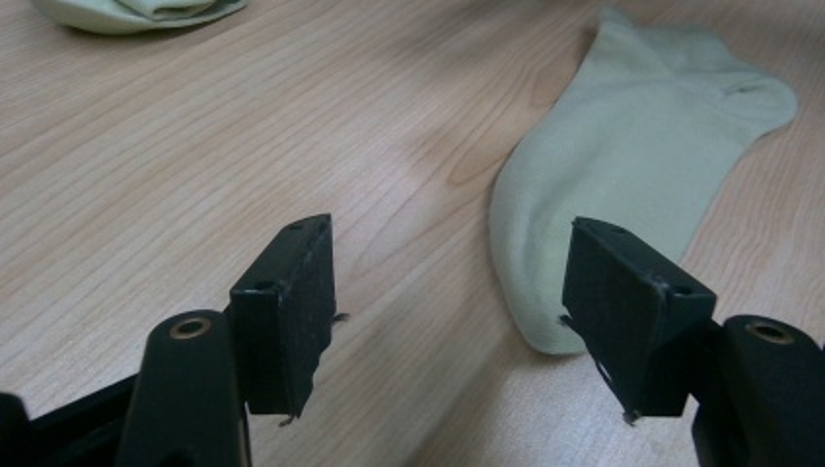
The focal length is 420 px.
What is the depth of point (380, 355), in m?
0.121
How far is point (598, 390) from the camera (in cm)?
12.0
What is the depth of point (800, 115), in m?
0.193
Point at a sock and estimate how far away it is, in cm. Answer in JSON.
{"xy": [623, 160], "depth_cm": 16.8}
